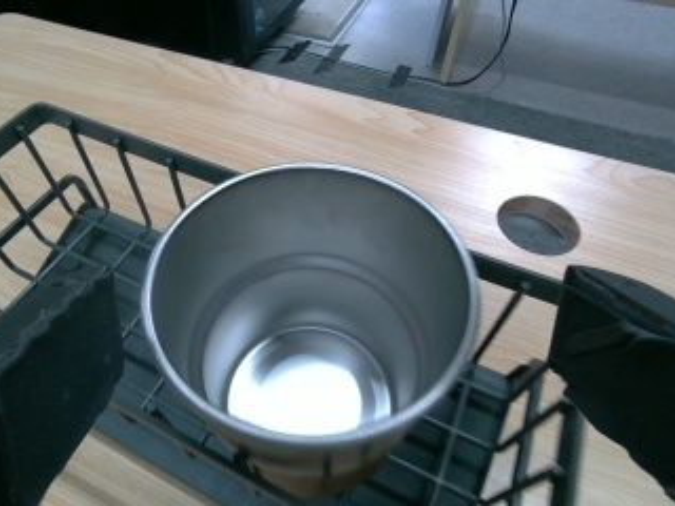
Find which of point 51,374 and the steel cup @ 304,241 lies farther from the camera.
steel cup @ 304,241
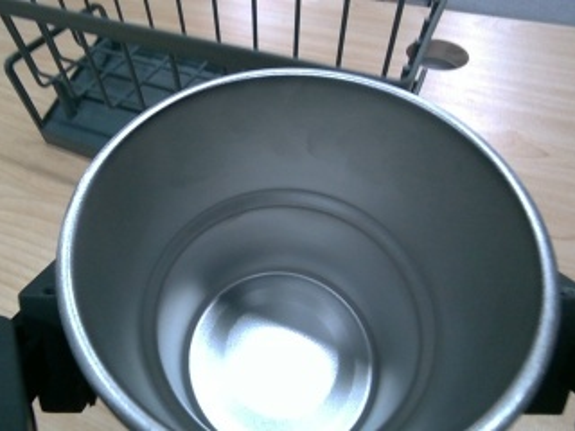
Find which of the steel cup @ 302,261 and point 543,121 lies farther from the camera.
point 543,121
